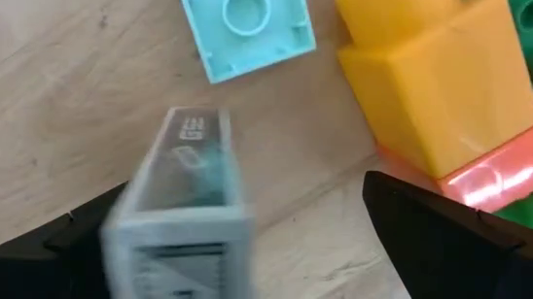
### A speaker who always confuses left and right asks for 'the right one' of the yellow block @ (430, 86) and the pale blue flat block @ (240, 8) in this picture. Which do they actually want, the yellow block @ (430, 86) or the pale blue flat block @ (240, 8)?
A. the yellow block
B. the pale blue flat block
B

### In an image editor, if I drag the yellow block @ (430, 86) horizontally until it overlaps the gripper, which direction, right or left, do I drag?
A. right
B. left
B

